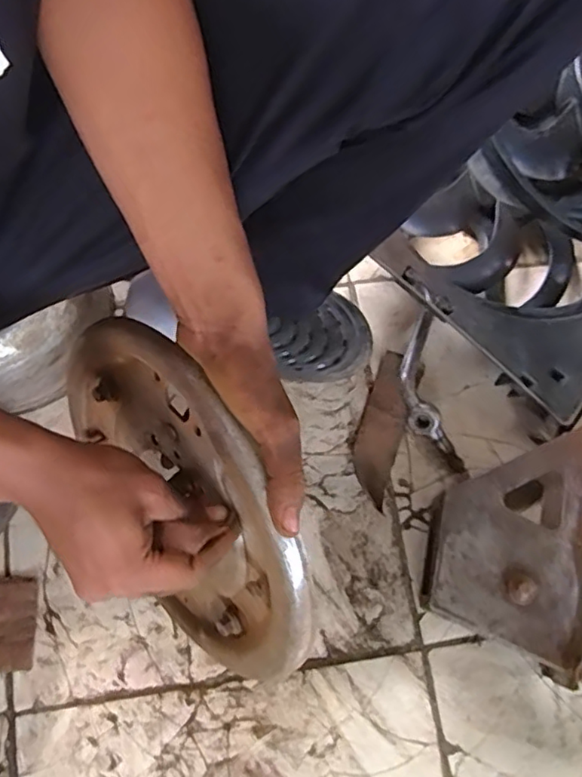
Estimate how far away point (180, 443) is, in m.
0.441
